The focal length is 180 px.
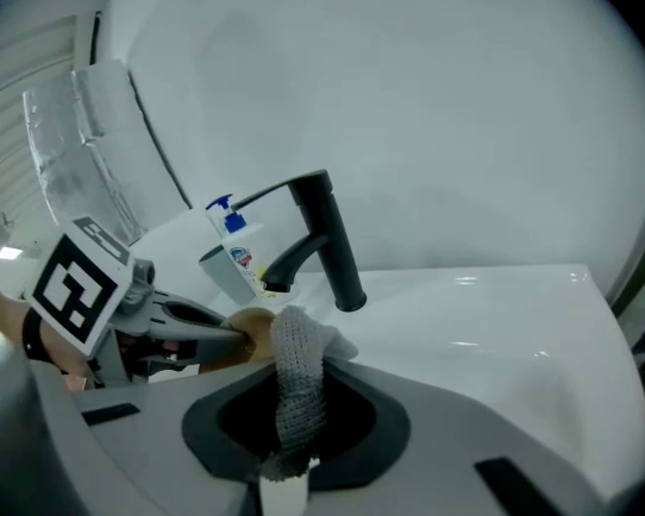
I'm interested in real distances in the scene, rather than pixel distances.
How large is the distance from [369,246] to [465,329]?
0.186 m

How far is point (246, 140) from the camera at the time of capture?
28.3 centimetres

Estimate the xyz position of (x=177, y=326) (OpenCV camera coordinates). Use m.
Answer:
(-0.118, 0.057, 0.114)

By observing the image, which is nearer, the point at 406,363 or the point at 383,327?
the point at 406,363

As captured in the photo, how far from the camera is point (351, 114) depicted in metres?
0.204

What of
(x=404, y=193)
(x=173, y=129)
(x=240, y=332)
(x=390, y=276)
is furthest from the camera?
(x=173, y=129)

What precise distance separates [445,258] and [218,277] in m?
0.396

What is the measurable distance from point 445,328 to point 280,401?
0.619ft

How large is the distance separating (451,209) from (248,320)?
0.927 ft

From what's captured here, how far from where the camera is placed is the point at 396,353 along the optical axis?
0.176m

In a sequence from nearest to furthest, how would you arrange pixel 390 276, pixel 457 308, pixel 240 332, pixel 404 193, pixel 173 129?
pixel 240 332, pixel 457 308, pixel 404 193, pixel 390 276, pixel 173 129

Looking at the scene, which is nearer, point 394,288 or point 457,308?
point 457,308

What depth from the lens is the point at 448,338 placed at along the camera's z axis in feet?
0.537

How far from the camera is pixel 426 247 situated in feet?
0.836

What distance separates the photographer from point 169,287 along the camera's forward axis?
14.11 inches

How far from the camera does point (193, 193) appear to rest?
434 millimetres

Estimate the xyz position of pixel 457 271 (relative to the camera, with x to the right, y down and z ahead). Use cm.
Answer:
(18.9, 1.8, 22.2)

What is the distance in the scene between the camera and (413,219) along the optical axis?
0.804 ft

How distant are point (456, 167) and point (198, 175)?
1.775 ft

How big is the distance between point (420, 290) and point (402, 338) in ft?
0.242

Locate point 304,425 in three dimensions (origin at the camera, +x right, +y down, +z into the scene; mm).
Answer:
(-6, 73, 60)

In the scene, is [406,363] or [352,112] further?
[352,112]

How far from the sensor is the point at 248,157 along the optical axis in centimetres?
30.2
